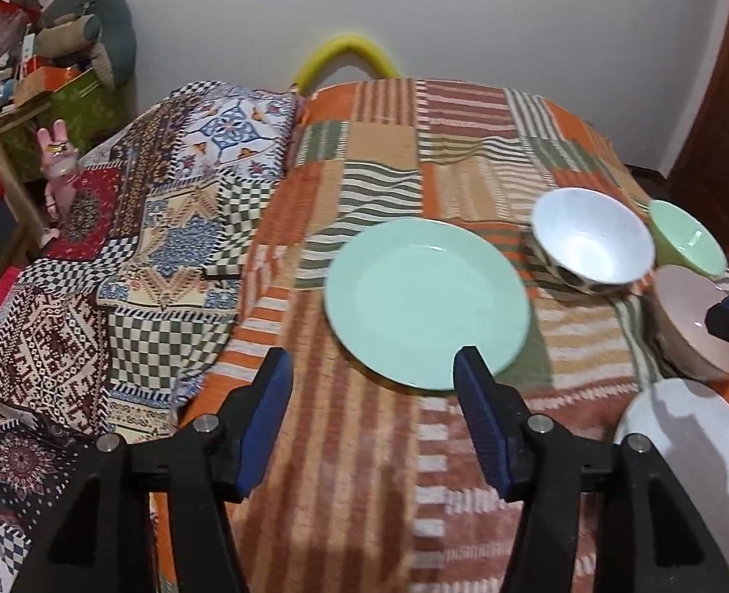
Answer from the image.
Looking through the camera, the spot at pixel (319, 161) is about 525 millimetres away.
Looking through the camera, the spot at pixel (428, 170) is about 518 millimetres away.
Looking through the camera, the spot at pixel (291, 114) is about 588 millimetres away.
